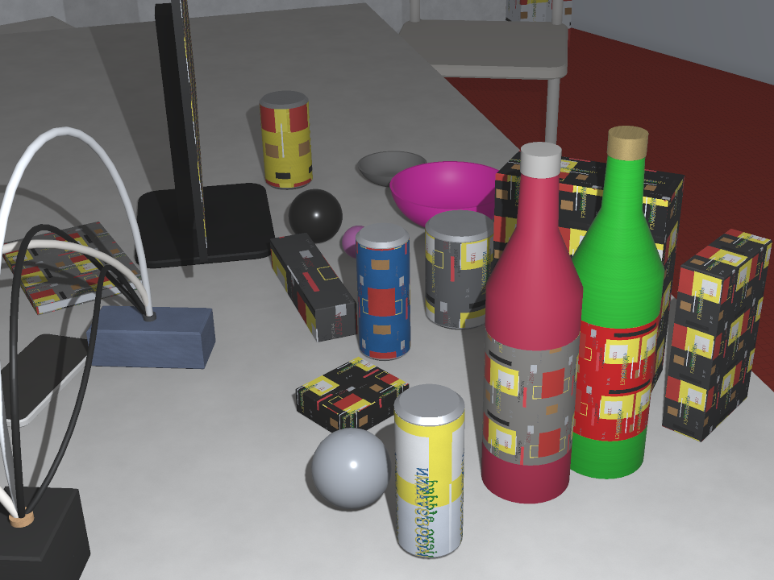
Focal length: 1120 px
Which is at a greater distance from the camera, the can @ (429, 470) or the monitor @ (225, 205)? monitor
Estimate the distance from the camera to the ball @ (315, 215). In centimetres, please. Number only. 133.7
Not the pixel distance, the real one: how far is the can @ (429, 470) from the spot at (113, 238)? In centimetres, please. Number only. 71.5
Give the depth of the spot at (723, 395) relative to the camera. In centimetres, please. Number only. 101.0
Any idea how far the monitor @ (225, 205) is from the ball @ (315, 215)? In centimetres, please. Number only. 18.0
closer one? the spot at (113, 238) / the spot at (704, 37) spot at (113, 238)
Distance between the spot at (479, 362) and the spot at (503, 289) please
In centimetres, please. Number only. 28.5
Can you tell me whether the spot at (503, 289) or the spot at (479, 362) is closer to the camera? spot at (503, 289)
